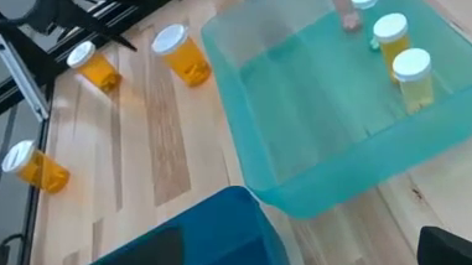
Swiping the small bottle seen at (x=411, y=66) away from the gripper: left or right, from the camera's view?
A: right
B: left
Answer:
A
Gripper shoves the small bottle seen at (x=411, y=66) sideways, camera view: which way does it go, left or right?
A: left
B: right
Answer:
B
